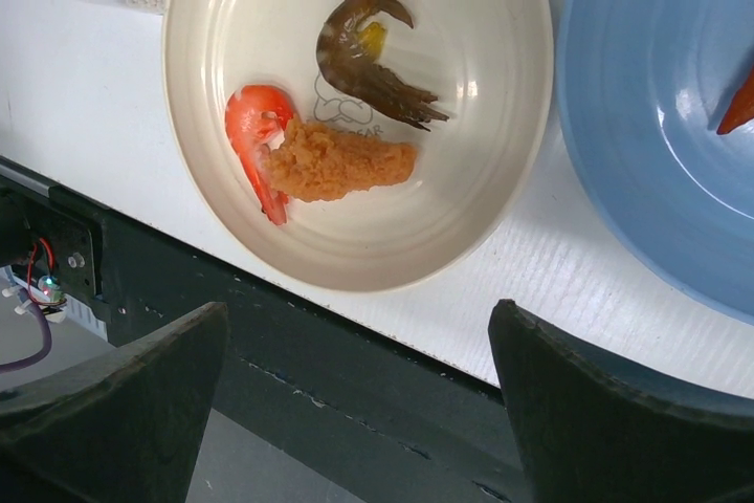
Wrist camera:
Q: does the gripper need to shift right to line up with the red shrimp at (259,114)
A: nope
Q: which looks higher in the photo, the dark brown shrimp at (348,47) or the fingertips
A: The dark brown shrimp at (348,47) is higher in the photo.
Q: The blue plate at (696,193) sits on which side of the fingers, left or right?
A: It's right for the blue plate at (696,193).
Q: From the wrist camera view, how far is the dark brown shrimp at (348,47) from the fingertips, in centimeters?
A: 13.0 cm away.
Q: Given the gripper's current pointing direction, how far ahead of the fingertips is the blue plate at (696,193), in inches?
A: 1.8 in from the fingertips.
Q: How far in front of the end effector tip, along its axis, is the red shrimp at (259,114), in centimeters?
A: Looks like 13.1 cm.
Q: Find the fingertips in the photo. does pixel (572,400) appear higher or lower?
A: In the photo, pixel (572,400) appears lower than the fingertips.
